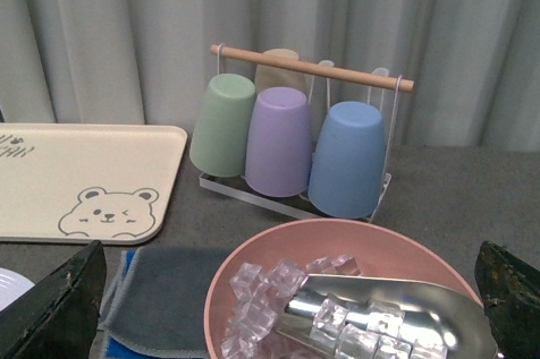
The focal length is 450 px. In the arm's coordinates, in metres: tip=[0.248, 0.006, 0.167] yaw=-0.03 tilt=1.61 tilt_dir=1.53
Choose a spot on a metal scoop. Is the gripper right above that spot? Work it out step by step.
Metal scoop: at (441, 313)
Spot straight below the gripper: below the picture
Gap right in the picture ≈ 0.125 m
Gap up in the picture ≈ 0.145 m
Picture right, in the arm's axes = (cos(yaw), sin(yaw)) = (cos(-0.03), sin(-0.03)) = (1.000, -0.030)
Picture up, in the arm's axes = (-sin(yaw), cos(yaw)) = (0.030, 1.000)
Move = gap right × picture right + gap up × picture up = 0.125 × (1.000, -0.030) + 0.145 × (0.030, 1.000) = (0.129, 0.141) m
Goal = tip + move = (0.248, 0.006) + (0.129, 0.141) = (0.377, 0.147) m
Length of the move = √(0.129² + 0.141²) = 0.191 m
Lined up (within 0.02 m)? 0.191 ≥ 0.02, so no
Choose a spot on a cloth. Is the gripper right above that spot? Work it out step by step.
Cloth: at (151, 310)
Spot straight below the gripper: below the picture
Gap right in the picture ≈ -0.101 m
Gap up in the picture ≈ 0.228 m
Picture right, in the arm's axes = (cos(yaw), sin(yaw)) = (cos(-0.03), sin(-0.03)) = (1.000, -0.030)
Picture up, in the arm's axes = (-sin(yaw), cos(yaw)) = (0.030, 1.000)
Move = gap right × picture right + gap up × picture up = -0.101 × (1.000, -0.030) + 0.228 × (0.030, 1.000) = (-0.094, 0.231) m
Goal = tip + move = (0.248, 0.006) + (-0.094, 0.231) = (0.154, 0.237) m
Length of the move = √((-0.094)² + 0.231²) = 0.249 m
Lined up (within 0.02 m)? 0.249 ≥ 0.02, so no
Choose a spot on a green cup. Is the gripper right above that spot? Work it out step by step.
Green cup: at (217, 152)
Spot straight below the gripper: below the picture
Gap right in the picture ≈ -0.043 m
Gap up in the picture ≈ 0.389 m
Picture right, in the arm's axes = (cos(yaw), sin(yaw)) = (cos(-0.03), sin(-0.03)) = (1.000, -0.030)
Picture up, in the arm's axes = (-sin(yaw), cos(yaw)) = (0.030, 1.000)
Move = gap right × picture right + gap up × picture up = -0.043 × (1.000, -0.030) + 0.389 × (0.030, 1.000) = (-0.031, 0.390) m
Goal = tip + move = (0.248, 0.006) + (-0.031, 0.390) = (0.217, 0.396) m
Length of the move = √((-0.031)² + 0.390²) = 0.391 m
Lined up (within 0.02 m)? 0.391 ≥ 0.02, so no
